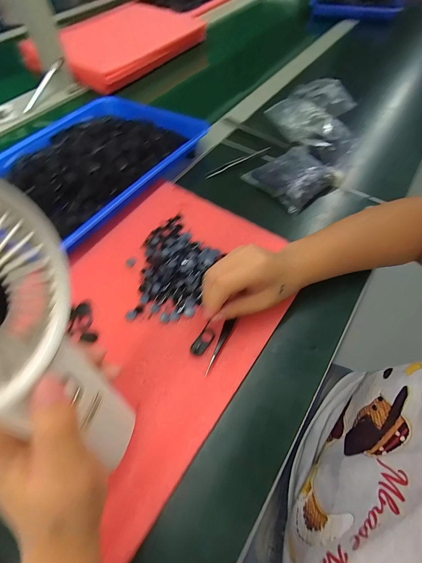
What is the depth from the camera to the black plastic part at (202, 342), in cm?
27.8
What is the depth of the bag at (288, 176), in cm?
40.5
